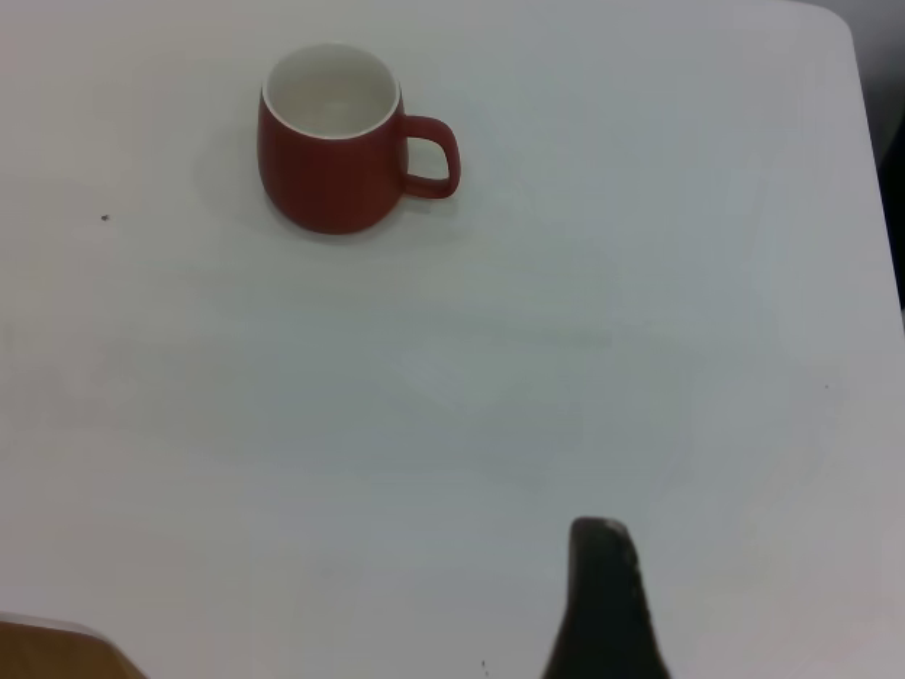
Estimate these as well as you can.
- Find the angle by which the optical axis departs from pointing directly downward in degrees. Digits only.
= 30
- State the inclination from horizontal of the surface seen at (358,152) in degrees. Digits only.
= 88
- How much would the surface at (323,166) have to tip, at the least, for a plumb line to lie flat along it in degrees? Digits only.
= 3
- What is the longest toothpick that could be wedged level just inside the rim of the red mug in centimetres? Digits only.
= 8.3
